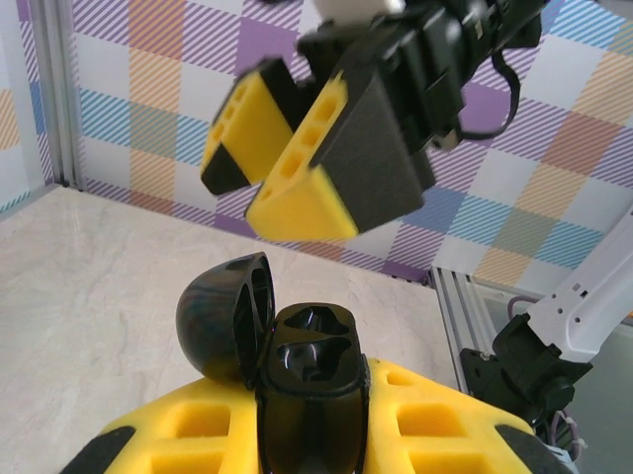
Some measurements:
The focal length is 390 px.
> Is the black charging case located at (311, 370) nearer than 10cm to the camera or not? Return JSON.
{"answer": true}
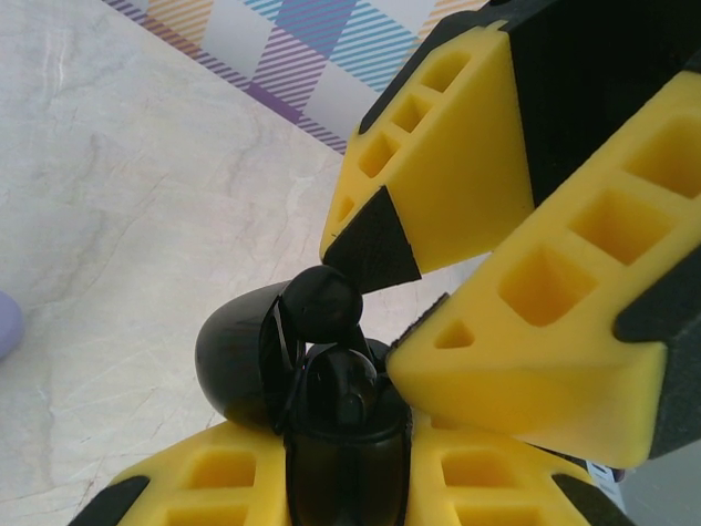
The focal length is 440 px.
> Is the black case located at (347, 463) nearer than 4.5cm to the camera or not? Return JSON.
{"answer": false}
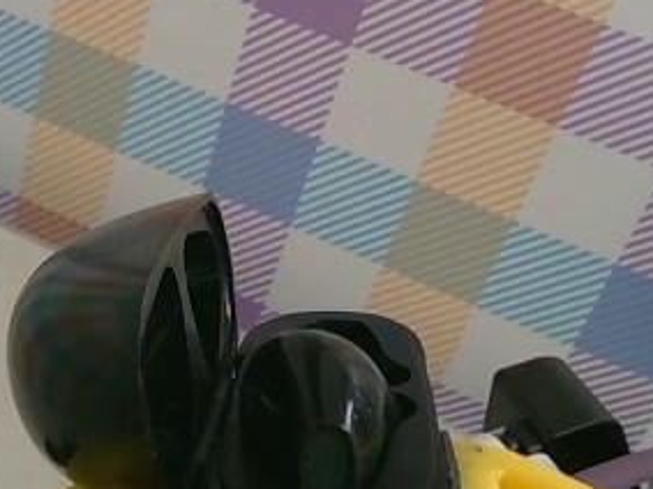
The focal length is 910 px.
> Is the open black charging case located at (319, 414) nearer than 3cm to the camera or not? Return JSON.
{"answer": false}
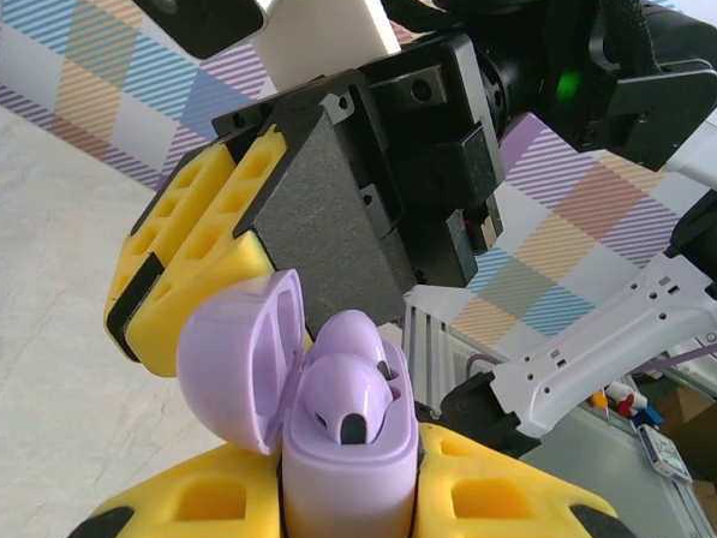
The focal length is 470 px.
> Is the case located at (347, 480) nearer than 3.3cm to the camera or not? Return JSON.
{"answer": false}
